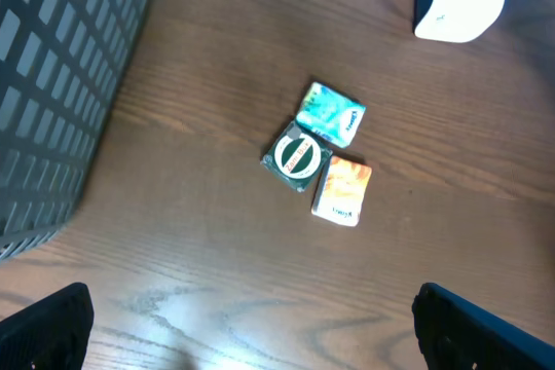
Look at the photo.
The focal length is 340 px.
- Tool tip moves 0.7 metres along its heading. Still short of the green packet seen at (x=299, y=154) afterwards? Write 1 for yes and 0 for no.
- 0
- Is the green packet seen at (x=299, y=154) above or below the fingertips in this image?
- above
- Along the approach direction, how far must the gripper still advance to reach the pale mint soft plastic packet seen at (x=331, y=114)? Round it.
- 33 centimetres
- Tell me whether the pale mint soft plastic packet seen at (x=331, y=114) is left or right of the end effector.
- right
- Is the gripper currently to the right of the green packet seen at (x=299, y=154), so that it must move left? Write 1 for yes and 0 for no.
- 0
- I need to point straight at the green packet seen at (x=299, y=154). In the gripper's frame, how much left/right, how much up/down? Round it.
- 6 centimetres to the right, 7 centimetres down
